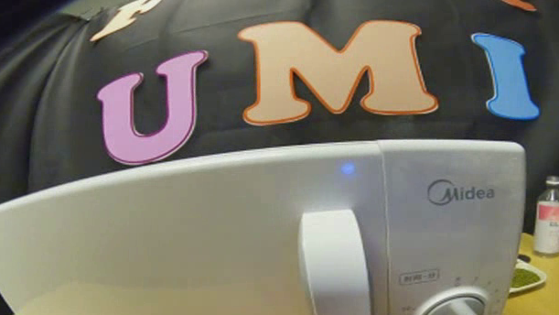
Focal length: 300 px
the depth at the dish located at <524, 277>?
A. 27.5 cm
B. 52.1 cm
A
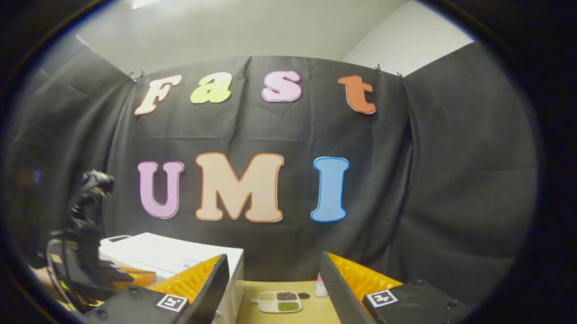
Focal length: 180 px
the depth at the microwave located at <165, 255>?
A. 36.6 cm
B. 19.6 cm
A
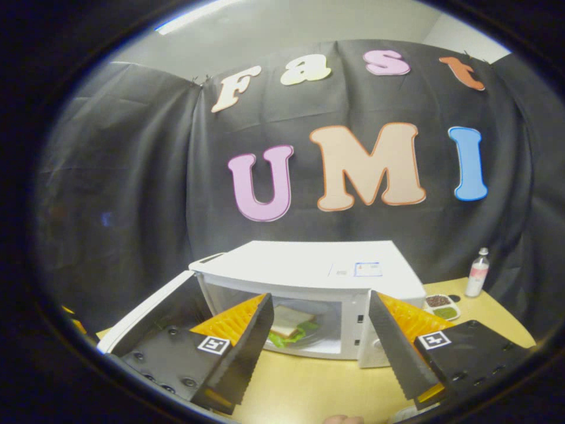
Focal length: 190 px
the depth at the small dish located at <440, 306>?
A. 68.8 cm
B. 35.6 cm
B
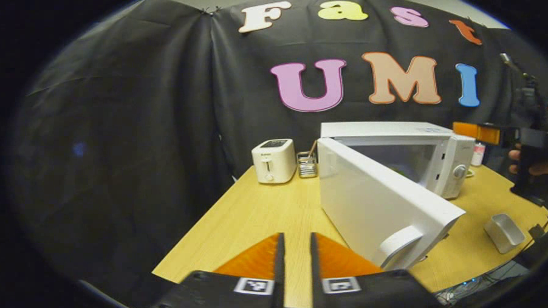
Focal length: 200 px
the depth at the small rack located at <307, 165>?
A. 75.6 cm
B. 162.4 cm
A
